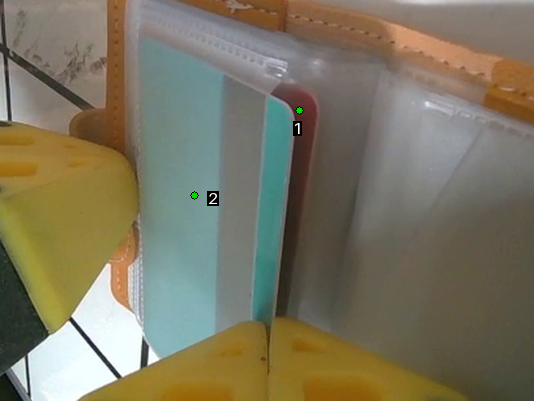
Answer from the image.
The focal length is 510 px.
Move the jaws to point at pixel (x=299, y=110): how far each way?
Just 0.5 cm right and 4.4 cm up.

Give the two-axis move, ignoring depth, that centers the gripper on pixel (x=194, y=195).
Adjust 1.5 cm left and 1.7 cm up.

